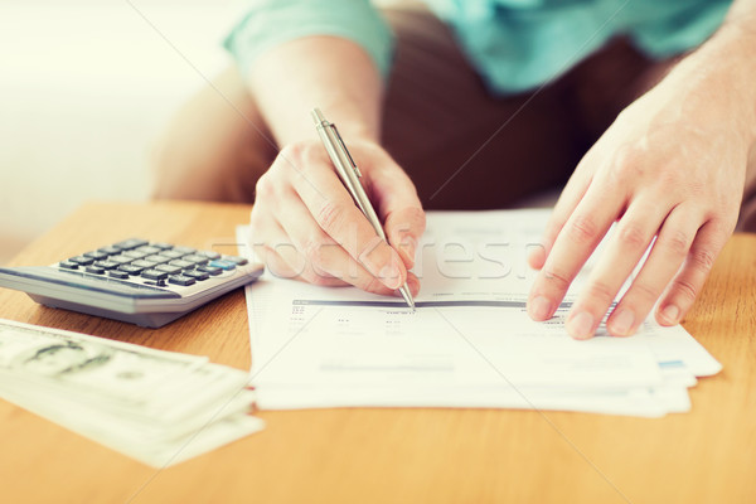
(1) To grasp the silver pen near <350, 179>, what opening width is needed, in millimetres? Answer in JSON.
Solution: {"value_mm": 11}
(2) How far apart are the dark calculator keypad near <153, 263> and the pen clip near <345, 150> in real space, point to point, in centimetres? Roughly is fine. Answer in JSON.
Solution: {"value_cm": 13}
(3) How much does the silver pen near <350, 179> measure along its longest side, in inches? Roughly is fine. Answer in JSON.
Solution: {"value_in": 5}
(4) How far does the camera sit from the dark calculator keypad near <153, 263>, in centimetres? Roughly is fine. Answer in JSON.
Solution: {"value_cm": 59}
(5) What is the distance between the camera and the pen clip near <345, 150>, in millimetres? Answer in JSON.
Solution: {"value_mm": 598}
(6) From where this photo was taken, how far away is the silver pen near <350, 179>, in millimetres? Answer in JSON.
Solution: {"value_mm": 592}
